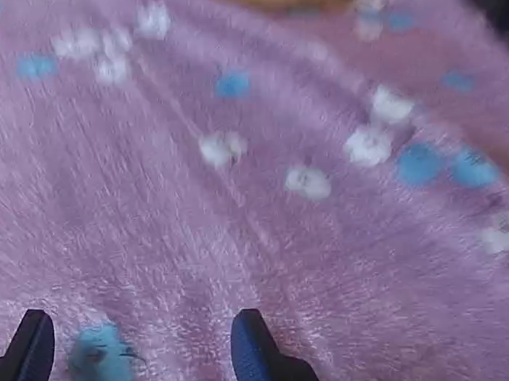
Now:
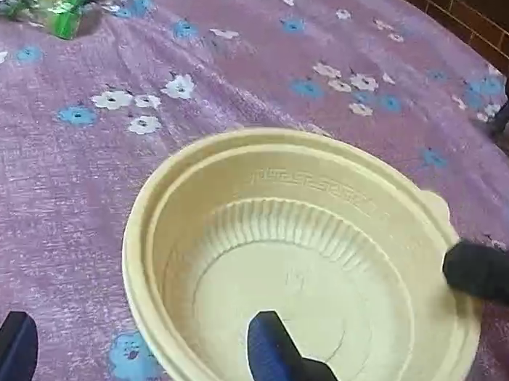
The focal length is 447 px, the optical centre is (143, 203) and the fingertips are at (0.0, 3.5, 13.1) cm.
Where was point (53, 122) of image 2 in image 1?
[9, 80]
